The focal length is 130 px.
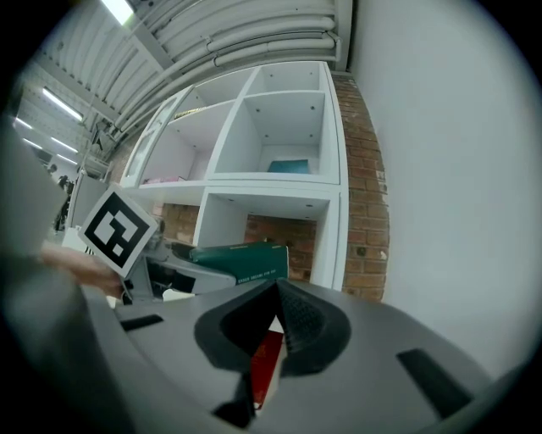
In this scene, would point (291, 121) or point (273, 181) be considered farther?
point (291, 121)

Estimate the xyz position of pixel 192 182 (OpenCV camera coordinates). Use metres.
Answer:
(-0.206, -0.085, 0.290)

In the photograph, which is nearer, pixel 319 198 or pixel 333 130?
pixel 319 198

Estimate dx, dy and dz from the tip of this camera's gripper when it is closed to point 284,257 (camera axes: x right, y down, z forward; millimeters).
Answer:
(26, 20, 115)

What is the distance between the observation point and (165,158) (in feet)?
1.52

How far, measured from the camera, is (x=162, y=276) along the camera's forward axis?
108 mm

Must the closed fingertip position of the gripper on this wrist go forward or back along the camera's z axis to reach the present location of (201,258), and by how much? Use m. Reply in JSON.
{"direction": "forward", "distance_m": 0.045}

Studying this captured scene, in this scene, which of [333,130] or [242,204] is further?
[242,204]

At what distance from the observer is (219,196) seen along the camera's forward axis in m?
0.28

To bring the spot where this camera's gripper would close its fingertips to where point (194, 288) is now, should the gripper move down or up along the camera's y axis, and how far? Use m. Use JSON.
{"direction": "down", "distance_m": 0.033}

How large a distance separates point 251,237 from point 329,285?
1.360ft

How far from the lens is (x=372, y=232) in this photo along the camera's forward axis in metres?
0.46

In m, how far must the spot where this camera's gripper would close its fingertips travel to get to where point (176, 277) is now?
0.10

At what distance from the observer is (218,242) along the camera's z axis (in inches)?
12.49

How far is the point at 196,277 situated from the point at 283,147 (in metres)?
0.57

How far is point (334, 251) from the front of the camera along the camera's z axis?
0.627ft

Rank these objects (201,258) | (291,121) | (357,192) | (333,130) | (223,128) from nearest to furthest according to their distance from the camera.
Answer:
(201,258) → (333,130) → (223,128) → (291,121) → (357,192)

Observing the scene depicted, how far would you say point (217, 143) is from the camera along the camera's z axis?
11.66 inches

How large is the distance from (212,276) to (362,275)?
1.804ft

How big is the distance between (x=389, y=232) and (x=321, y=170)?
1.347 feet

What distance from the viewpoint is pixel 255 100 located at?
329 millimetres

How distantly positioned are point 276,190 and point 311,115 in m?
0.34

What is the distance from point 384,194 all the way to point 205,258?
2.278 ft

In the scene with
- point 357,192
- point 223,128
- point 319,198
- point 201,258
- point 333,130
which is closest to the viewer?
point 201,258

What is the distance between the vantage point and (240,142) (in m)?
0.37

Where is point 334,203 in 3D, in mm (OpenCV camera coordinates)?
(105, -21, 208)

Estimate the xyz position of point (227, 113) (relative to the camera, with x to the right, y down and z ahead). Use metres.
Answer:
(-0.169, -0.379, 0.382)
